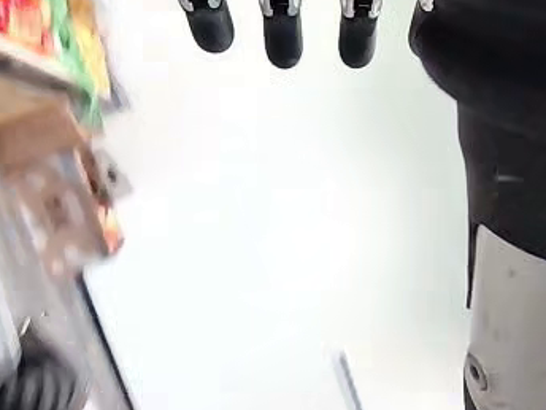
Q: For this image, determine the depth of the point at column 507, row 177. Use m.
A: 0.082m
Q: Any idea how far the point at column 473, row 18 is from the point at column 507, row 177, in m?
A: 0.031m
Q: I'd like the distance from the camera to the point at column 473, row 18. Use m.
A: 0.065m
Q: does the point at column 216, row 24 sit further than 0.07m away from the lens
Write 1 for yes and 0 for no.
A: 1
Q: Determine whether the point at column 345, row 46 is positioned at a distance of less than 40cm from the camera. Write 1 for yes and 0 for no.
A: 1
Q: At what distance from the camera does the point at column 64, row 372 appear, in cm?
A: 36.5cm
